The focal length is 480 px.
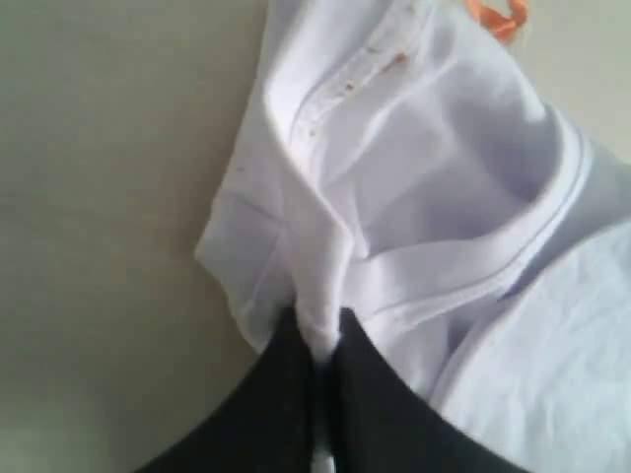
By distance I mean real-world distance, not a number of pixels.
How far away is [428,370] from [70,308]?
107 mm

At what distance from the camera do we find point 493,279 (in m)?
0.166

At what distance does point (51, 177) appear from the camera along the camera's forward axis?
111mm

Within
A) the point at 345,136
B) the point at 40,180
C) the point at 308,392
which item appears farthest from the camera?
the point at 345,136

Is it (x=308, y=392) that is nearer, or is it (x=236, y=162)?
(x=308, y=392)

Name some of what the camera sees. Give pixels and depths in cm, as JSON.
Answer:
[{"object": "orange neck tag", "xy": [497, 15], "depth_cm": 18.6}]

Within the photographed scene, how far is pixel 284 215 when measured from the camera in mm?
131

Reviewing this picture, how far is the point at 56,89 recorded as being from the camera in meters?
0.111

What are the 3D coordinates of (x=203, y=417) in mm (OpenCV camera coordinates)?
(-29, 54, 131)

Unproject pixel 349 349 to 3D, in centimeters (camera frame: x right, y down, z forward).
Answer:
(0.7, 2.6, 9.3)

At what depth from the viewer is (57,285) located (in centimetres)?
11.2

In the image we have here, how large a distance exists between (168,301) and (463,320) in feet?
0.321

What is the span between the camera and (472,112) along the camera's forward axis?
0.163m

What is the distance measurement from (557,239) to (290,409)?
0.148 metres

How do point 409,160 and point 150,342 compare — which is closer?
point 150,342

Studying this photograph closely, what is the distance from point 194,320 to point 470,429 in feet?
0.339

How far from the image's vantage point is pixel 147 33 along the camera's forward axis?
0.398ft

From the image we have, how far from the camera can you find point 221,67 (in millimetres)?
132
